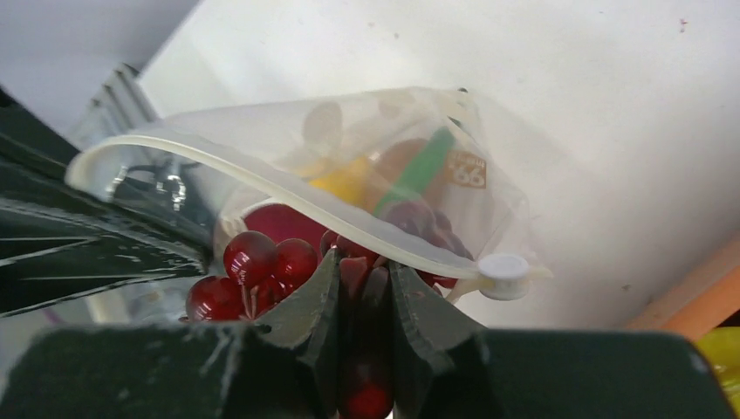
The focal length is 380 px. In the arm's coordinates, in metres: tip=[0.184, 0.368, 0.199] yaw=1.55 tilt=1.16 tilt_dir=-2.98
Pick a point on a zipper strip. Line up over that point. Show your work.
Zipper strip: at (288, 196)
Spot straight below the gripper: (450, 278)
Offset right in the picture ≈ -0.009 m
Offset up in the picture ≈ 0.015 m
Picture right, in the arm's axes = (cos(yaw), sin(yaw)) = (cos(1.55), sin(1.55)) = (0.021, 1.000)
Picture up, in the arm's axes = (-sin(yaw), cos(yaw)) = (-1.000, 0.021)
Move = offset right × picture right + offset up × picture up = -0.009 × (0.021, 1.000) + 0.015 × (-1.000, 0.021) = (-0.015, -0.009) m
Target = tip + move = (0.184, 0.368) + (-0.015, -0.009) = (0.169, 0.359) m
Distance to move = √((-0.015)² + (-0.009)²) = 0.017 m
Already lined up (within 0.02 m)? 0.017 < 0.02, so yes
